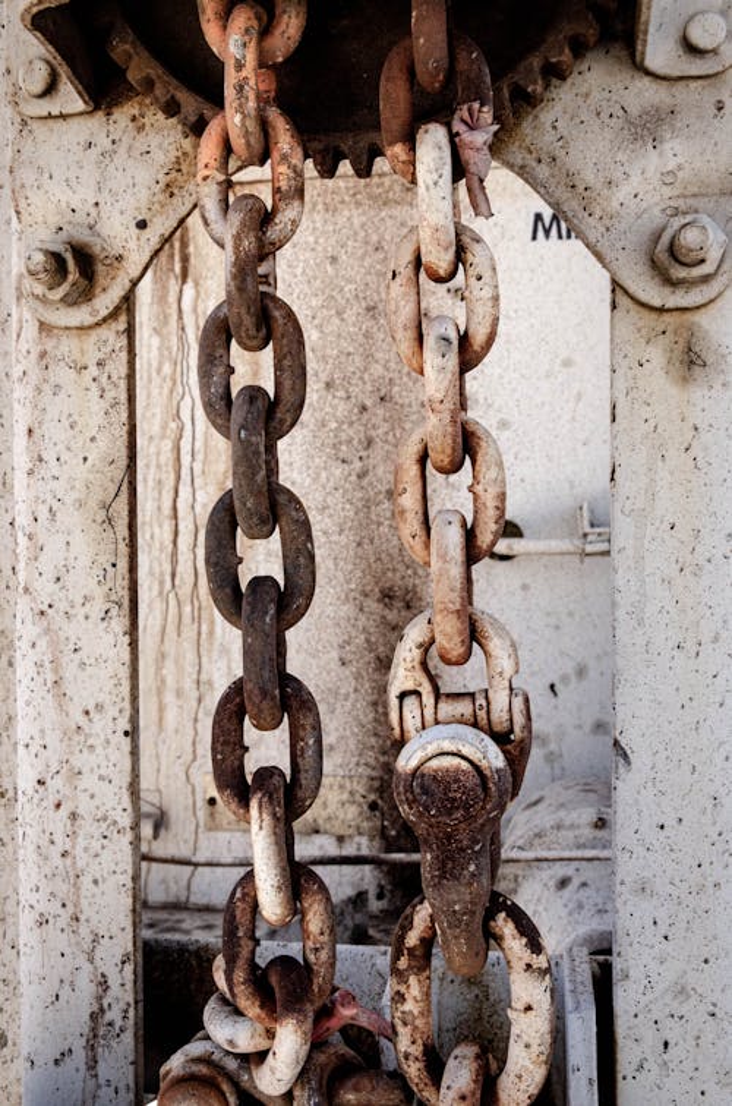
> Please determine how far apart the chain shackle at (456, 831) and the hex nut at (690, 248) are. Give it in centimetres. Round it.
I get 30 centimetres.
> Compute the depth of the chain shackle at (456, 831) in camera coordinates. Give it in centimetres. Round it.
70 centimetres or so.
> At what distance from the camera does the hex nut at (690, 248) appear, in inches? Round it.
Estimated at 33 inches.
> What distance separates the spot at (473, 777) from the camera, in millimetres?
Maybe 699 millimetres.
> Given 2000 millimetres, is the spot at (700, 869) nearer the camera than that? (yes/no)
Yes.
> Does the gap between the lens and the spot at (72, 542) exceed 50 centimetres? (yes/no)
Yes.
